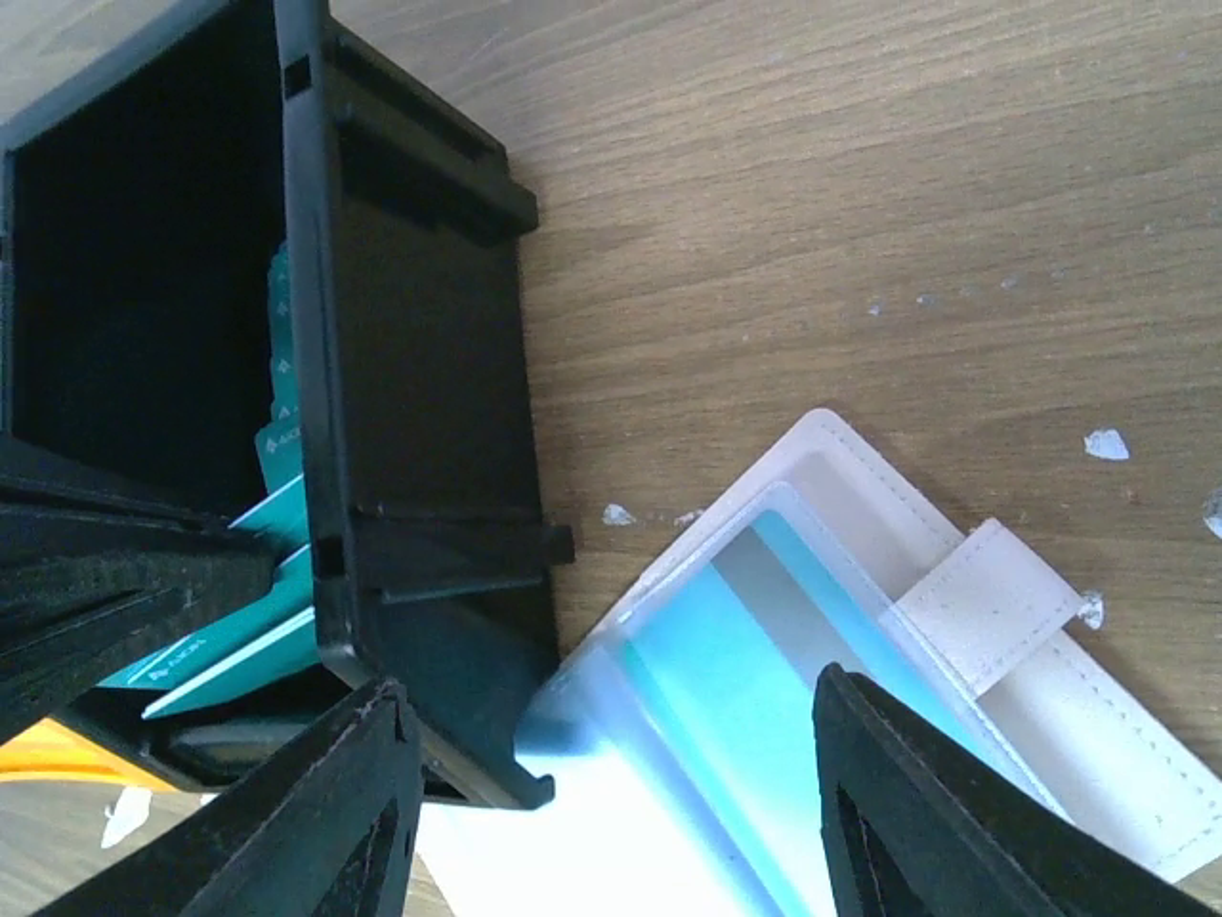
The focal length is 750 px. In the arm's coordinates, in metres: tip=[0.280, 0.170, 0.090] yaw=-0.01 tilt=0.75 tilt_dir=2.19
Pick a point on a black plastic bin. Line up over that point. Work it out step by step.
Black plastic bin: at (243, 128)
Going straight down, the gripper lands at: (771, 655)
Gap right in the picture ≈ -0.125 m
Gap up in the picture ≈ 0.132 m
Picture right, in the arm's axes = (cos(yaw), sin(yaw)) = (cos(-0.01), sin(-0.01)) = (1.000, -0.010)
Picture up, in the arm's axes = (-sin(yaw), cos(yaw)) = (0.010, 1.000)
Move = gap right × picture right + gap up × picture up = -0.125 × (1.000, -0.010) + 0.132 × (0.010, 1.000) = (-0.124, 0.133) m
Target = tip + move = (0.280, 0.170) + (-0.124, 0.133) = (0.156, 0.303) m
Distance to move = √((-0.124)² + 0.133²) = 0.182 m
Already lined up (within 0.02 m)? 0.182 ≥ 0.02, so no
